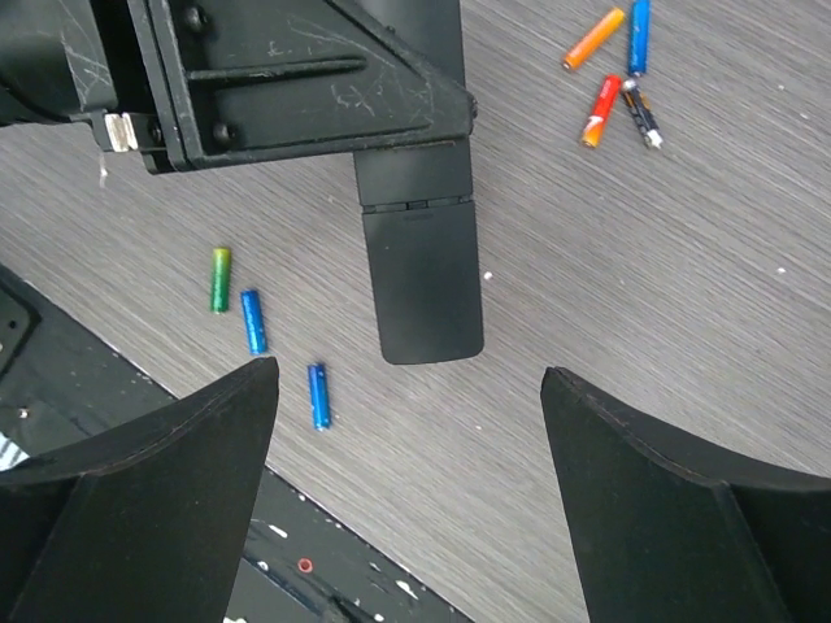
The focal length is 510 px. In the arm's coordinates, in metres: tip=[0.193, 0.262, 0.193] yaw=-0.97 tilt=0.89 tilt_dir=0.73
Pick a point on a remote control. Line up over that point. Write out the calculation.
Remote control: pixel (422, 279)
Where the gripper would land: (424, 362)
Offset right in the image ≈ 0.001 m
Offset up in the image ≈ 0.028 m
Image right, in the arm's axes = (cos(yaw), sin(yaw)) = (cos(-0.97), sin(-0.97)) = (0.565, -0.825)
Image up, in the arm's axes = (-sin(yaw), cos(yaw)) = (0.825, 0.565)
Move = offset right × image right + offset up × image up = 0.001 × (0.565, -0.825) + 0.028 × (0.825, 0.565) = (0.024, 0.015) m
Goal = tip + move = (0.193, 0.262) + (0.024, 0.015) = (0.217, 0.277) m
Distance to move = √(0.024² + 0.015²) = 0.028 m
Already lined up (within 0.02 m)? 0.028 ≥ 0.02, so no
